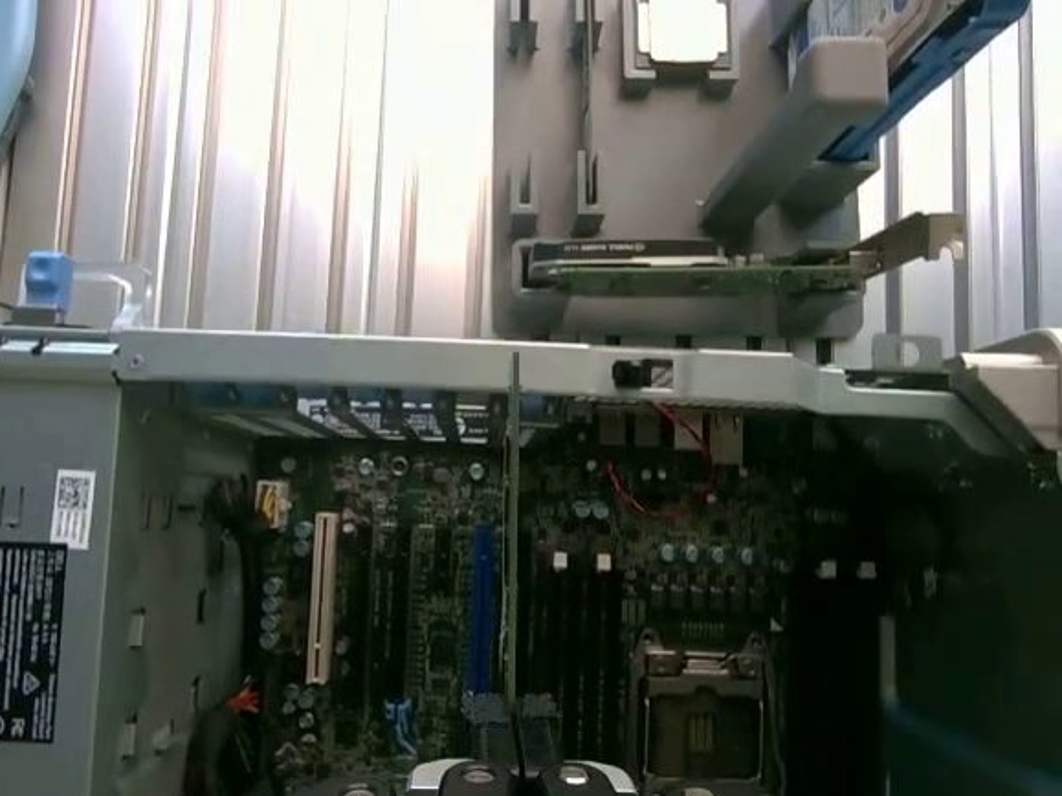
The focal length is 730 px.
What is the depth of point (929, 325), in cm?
41.0
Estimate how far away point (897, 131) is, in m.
0.421
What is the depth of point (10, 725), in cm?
23.1
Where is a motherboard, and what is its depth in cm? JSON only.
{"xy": [661, 514], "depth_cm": 38.0}
